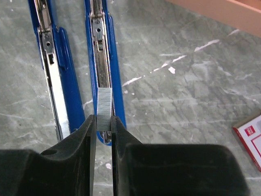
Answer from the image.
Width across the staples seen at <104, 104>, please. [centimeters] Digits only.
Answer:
1.2
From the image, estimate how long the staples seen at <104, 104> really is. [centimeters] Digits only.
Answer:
3.7
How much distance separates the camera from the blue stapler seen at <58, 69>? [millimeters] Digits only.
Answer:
188
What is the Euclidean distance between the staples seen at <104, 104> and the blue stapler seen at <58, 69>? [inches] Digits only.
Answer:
2.9
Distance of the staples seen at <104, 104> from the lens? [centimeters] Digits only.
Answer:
15.1
